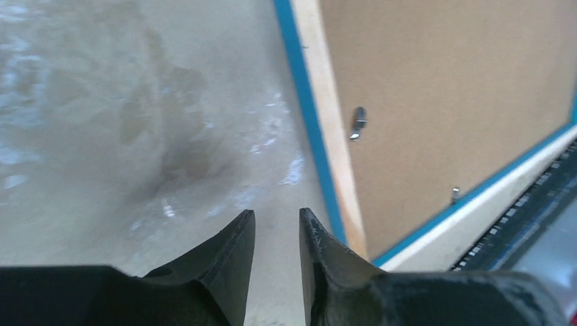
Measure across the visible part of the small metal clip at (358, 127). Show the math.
Actual span ~ 2.2 cm
Endpoints: (356, 140), (363, 107)
Span in pixels = sqrt((363 - 356)**2 + (140 - 107)**2) = 34 px
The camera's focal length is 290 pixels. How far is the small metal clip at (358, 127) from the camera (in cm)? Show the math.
Distance = focal length * actual span / span in pixels = 290 * 2.2 / 34 = 18.8 cm
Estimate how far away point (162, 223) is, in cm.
16.0
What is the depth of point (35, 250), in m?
0.135
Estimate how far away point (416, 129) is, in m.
0.219
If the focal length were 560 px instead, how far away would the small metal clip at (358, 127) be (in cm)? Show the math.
Distance = focal length * actual span / span in pixels = 560 * 2.2 / 34 = 36.2 cm
